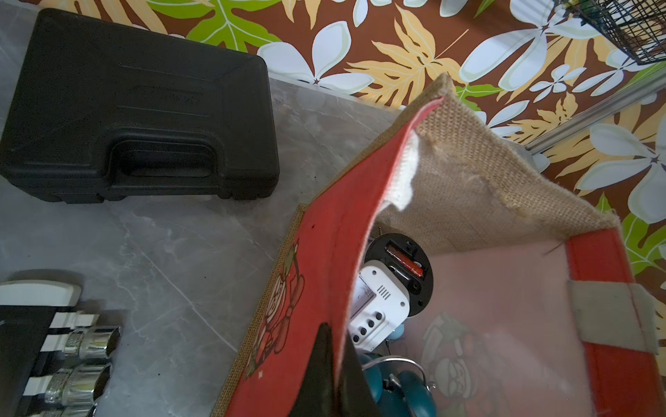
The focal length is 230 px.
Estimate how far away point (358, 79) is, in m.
0.477
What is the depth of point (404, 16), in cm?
37.7
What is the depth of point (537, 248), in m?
0.202
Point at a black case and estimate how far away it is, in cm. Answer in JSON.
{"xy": [142, 113], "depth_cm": 23.9}
